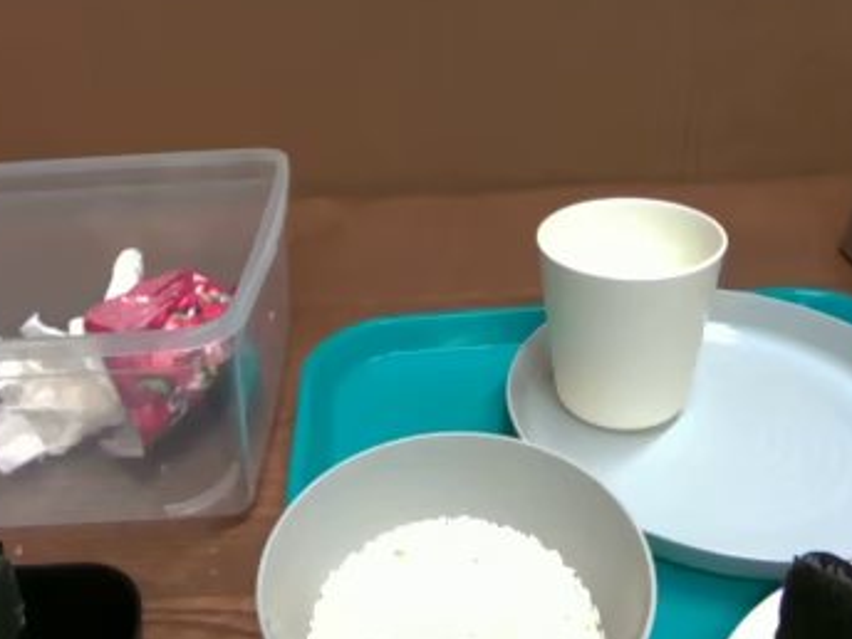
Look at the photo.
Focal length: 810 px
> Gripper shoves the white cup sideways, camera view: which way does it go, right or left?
right
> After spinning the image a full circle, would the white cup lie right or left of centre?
right
